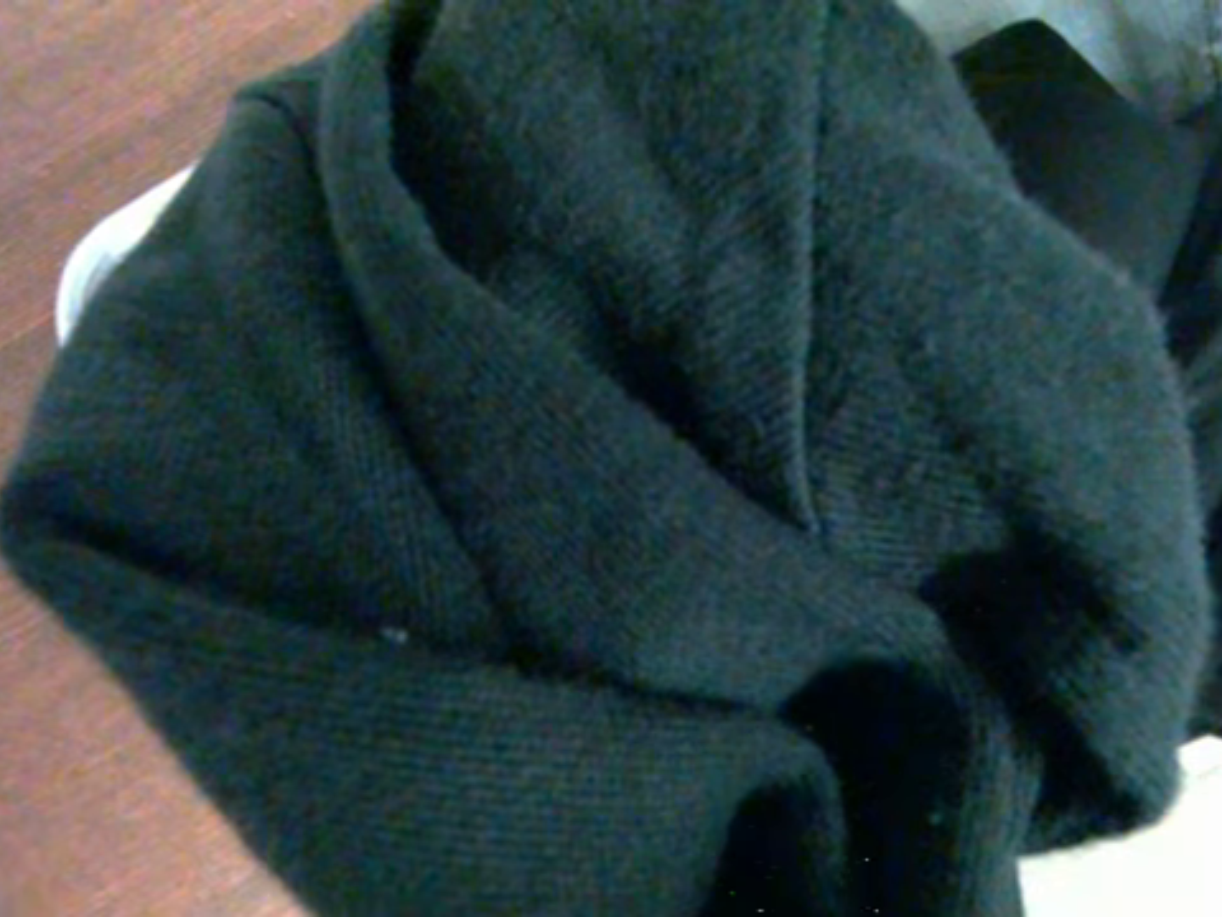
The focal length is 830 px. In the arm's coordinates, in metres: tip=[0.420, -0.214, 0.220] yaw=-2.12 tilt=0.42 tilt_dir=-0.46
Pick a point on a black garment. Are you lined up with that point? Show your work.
Black garment: pixel (859, 454)
Going straight down, the gripper lands at: (737, 529)
Gap right in the image ≈ 0.014 m
Gap up in the image ≈ 0.035 m
Image right, in the arm's axes = (cos(yaw), sin(yaw)) = (cos(-2.12), sin(-2.12)) = (-0.522, -0.853)
Image up, in the arm's axes = (-sin(yaw), cos(yaw)) = (0.853, -0.522)
Move = gap right * image right + gap up * image up = 0.014 * (-0.522, -0.853) + 0.035 * (0.853, -0.522) = (0.023, -0.030) m
Target = tip + move = (0.420, -0.214) + (0.023, -0.030) = (0.443, -0.244) m
Distance to move = sqrt(0.023^2 + (-0.030)^2) = 0.038 m
Lined up (within 0.02 m)? 0.038 >= 0.02, so no
